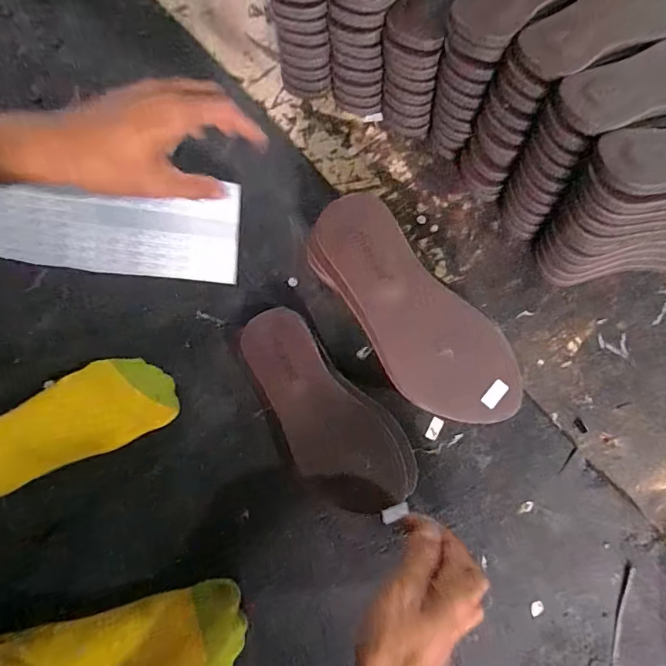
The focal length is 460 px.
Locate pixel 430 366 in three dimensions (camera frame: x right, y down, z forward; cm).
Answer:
(8.7, 3.0, 39.3)

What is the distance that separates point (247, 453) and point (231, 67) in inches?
20.82

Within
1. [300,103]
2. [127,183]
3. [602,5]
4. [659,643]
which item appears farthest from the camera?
[300,103]

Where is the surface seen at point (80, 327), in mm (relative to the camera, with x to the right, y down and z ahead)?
(-272, -6, 529)

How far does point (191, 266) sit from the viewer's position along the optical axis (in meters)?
0.546

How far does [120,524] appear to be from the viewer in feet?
1.526

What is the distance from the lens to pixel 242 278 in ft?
1.812

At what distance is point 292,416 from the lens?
48.9cm

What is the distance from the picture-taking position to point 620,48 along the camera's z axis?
1.454 feet

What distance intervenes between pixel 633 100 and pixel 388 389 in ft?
1.228

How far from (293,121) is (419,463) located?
471mm

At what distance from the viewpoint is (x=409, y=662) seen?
0.914 ft

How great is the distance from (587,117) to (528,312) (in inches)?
8.23

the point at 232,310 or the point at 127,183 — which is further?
the point at 232,310

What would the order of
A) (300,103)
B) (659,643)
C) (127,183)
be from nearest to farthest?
(127,183), (659,643), (300,103)

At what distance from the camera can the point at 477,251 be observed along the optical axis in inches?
21.52

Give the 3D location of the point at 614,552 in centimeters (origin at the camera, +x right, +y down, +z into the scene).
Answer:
(28.0, 21.8, 42.4)

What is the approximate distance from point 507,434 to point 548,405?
62 millimetres

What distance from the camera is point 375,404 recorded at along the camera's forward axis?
0.490 metres

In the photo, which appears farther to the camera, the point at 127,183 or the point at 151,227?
the point at 151,227

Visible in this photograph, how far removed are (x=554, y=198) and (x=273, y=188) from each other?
0.337m

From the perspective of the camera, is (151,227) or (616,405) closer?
(616,405)

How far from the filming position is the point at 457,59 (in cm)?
47.6
